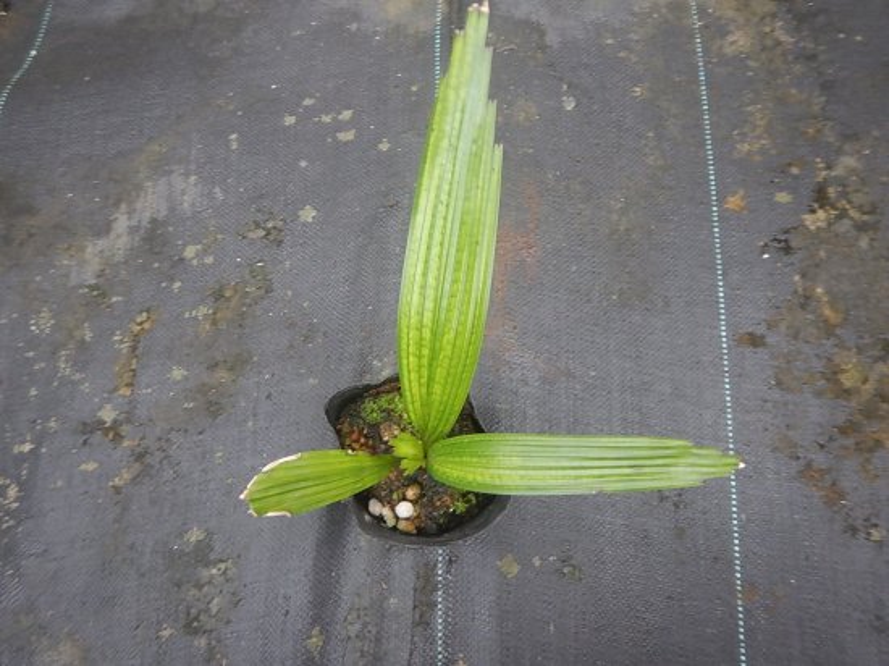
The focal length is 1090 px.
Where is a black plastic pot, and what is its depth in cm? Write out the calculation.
Location: (393, 534)
Endpoints: (330, 398), (464, 539)
Size in pixels = √((464 − 330)² + (539 − 398)²) = 195 px
Physical size ≈ 13.1 cm
Depth = focal length × physical size / size in pixels = 1090 × 13.1 / 195 = 73.2 cm
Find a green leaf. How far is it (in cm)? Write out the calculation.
Location: (450, 243)
Endpoints: (427, 443), (476, 7)
Size in pixels = √((476 − 427)² + (443 − 7)²) = 439 px
Physical size ≈ 24.4 cm
Depth = focal length × physical size / size in pixels = 1090 × 24.4 / 439 = 60.6 cm
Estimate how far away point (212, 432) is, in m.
0.788
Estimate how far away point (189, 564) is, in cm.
75.5
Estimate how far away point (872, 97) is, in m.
0.865
